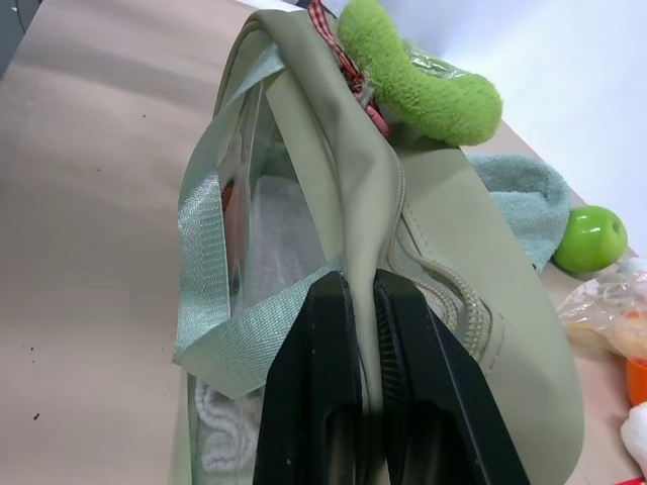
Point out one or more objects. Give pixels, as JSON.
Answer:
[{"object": "pale green strap band", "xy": [207, 293]}]

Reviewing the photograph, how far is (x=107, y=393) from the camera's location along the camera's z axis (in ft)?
0.587

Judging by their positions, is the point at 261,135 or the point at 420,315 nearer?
the point at 420,315

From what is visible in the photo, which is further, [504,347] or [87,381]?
[87,381]

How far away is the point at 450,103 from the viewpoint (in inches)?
5.12

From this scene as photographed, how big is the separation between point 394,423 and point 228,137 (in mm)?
146

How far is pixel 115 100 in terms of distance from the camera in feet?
1.099

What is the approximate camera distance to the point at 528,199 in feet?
1.385

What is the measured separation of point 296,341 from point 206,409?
14.1 centimetres

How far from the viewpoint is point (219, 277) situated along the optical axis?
0.168 m

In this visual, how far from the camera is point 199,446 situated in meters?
0.180

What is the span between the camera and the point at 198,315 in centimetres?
17.6

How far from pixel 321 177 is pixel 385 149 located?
23 mm

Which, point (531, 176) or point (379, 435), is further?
point (531, 176)

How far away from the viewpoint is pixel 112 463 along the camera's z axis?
162 mm

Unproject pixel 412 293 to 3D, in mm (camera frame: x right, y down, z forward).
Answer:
(19, 10, 82)

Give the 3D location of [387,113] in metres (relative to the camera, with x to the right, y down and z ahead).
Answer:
(0.024, -0.045, 0.140)

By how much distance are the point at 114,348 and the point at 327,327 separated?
164 mm
